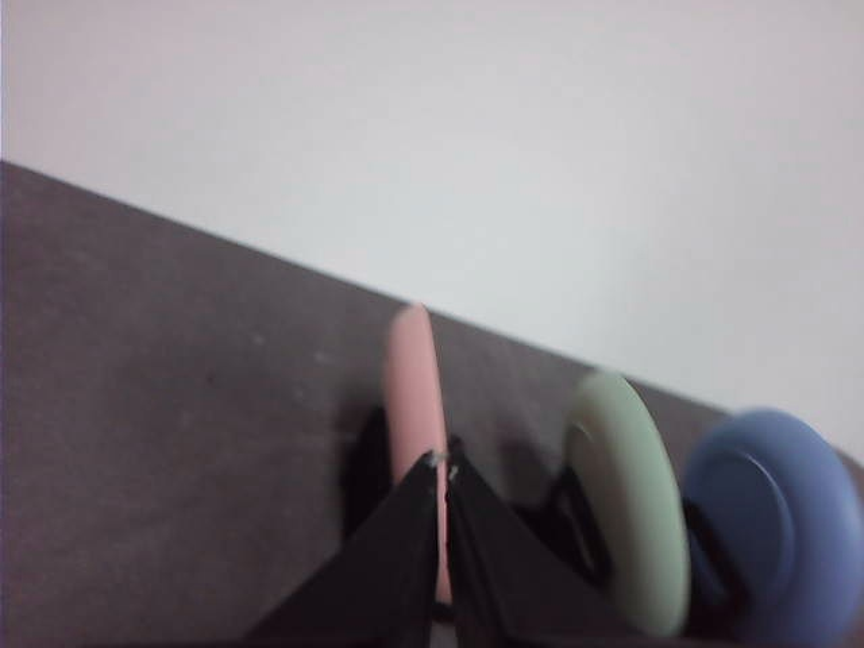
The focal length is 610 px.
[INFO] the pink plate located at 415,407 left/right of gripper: Left
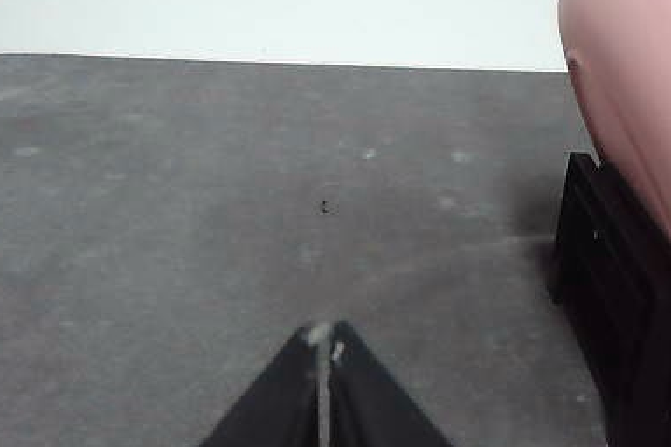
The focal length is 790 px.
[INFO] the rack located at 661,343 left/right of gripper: Right
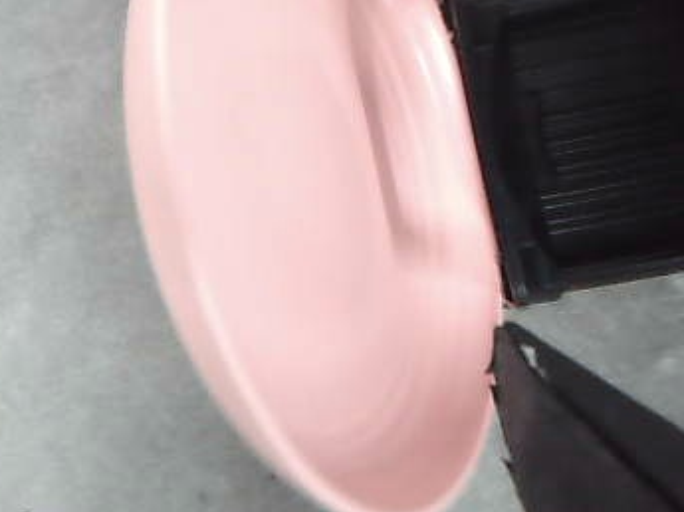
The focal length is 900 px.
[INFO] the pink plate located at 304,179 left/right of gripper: Right
